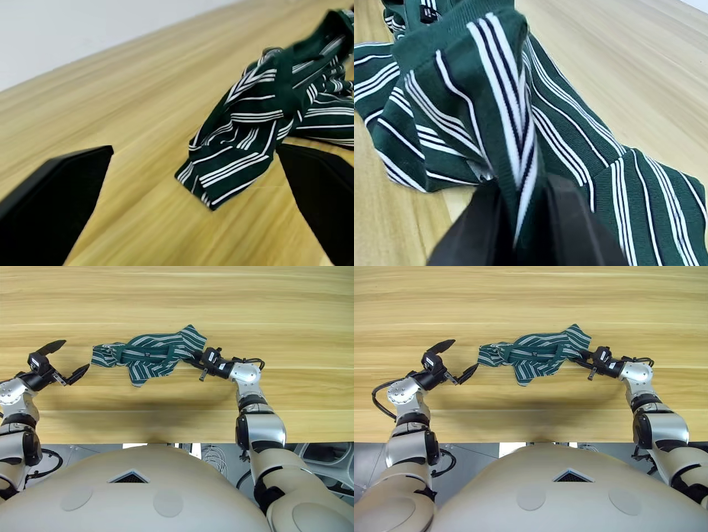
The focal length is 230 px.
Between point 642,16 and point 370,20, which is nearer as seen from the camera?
point 370,20

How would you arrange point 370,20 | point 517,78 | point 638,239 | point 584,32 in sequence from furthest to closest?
point 584,32
point 370,20
point 638,239
point 517,78

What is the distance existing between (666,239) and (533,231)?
0.325ft

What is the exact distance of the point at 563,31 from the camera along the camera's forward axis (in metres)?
0.328

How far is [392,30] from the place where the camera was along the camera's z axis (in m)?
0.241

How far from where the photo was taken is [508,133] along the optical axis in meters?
0.076

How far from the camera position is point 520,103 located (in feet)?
0.264

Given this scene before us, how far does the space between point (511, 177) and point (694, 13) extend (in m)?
0.648

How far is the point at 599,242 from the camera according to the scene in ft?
0.193

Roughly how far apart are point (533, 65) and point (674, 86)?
0.174 meters

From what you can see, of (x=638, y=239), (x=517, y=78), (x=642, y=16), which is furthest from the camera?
(x=642, y=16)

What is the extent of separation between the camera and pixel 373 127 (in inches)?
5.75

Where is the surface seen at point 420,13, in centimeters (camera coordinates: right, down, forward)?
(-8.3, -8.9, 18.5)

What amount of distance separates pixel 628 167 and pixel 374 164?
0.153 m

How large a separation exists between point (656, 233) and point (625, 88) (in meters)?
0.167

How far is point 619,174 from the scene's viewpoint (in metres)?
0.144

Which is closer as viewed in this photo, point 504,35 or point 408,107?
point 504,35

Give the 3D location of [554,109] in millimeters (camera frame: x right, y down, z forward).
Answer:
(18, -18, 176)

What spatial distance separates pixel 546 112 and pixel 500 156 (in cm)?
9.9

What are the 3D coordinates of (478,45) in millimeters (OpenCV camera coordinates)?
(-18, -30, 83)

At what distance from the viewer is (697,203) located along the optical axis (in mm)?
143

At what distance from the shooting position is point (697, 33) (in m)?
0.429
